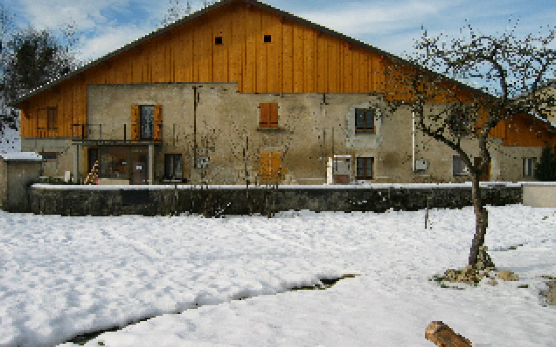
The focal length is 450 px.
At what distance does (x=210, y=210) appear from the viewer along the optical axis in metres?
13.2

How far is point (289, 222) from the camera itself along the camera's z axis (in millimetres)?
12445

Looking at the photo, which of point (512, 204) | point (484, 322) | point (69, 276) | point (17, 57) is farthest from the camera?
point (17, 57)

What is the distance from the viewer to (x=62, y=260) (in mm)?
7750

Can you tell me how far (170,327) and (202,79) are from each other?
18.0m

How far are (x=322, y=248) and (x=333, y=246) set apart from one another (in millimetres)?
306

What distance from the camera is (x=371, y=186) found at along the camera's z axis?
46.9ft

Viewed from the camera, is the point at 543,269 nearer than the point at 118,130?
Yes

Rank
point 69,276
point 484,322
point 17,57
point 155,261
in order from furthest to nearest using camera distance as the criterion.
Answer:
point 17,57 → point 155,261 → point 69,276 → point 484,322

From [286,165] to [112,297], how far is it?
1608 centimetres

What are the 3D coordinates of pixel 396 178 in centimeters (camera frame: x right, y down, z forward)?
(579, 24, 2189)

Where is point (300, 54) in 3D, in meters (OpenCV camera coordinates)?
(1.09, -5.67, 21.30)

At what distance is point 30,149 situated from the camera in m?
22.3

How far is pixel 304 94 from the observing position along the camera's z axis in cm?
2150

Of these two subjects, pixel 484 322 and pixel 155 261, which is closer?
pixel 484 322

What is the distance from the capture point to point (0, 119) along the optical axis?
41344mm

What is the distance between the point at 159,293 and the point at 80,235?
17.9 ft

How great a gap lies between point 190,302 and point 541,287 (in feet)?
15.5

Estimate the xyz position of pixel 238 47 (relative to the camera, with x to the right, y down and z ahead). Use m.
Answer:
(-1.88, -6.00, 21.30)

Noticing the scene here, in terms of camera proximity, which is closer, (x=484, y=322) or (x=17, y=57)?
(x=484, y=322)

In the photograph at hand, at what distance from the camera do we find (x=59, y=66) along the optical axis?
42.4 meters

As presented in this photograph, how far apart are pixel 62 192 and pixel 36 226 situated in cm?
218

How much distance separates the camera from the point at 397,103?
7383 millimetres
